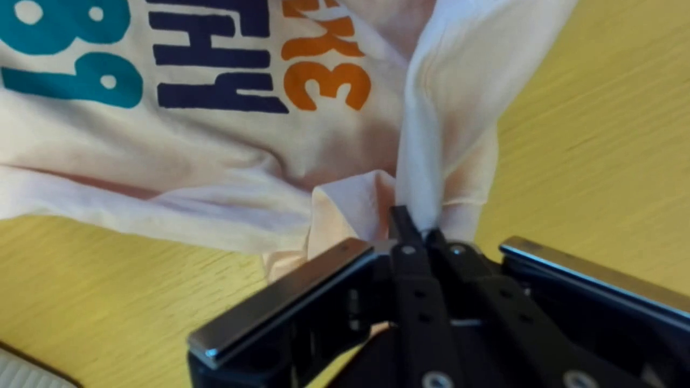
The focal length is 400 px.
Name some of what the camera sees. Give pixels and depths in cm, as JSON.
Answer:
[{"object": "pink shirt", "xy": [215, 137], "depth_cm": 18.8}]

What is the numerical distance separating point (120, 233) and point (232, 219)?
0.061 m

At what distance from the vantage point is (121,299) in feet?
0.718

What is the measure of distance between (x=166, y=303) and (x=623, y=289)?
0.216m

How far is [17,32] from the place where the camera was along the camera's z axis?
160 millimetres

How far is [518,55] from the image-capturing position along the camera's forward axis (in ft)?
0.560

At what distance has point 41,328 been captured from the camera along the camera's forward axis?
8.62 inches

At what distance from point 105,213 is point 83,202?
0.010m

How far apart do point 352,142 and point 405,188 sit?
0.152ft

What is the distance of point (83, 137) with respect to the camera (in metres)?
0.179

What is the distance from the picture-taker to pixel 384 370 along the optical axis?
0.082m

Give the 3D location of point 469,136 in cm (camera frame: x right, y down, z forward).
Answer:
(5.7, -2.7, 18.1)

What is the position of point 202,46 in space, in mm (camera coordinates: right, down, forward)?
(-63, -65, 173)

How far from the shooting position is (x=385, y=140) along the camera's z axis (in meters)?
0.204

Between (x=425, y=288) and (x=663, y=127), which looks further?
(x=663, y=127)

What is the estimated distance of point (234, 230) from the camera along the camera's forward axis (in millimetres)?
197

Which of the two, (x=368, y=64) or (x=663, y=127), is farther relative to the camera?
(x=663, y=127)

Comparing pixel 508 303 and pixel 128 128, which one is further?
pixel 128 128
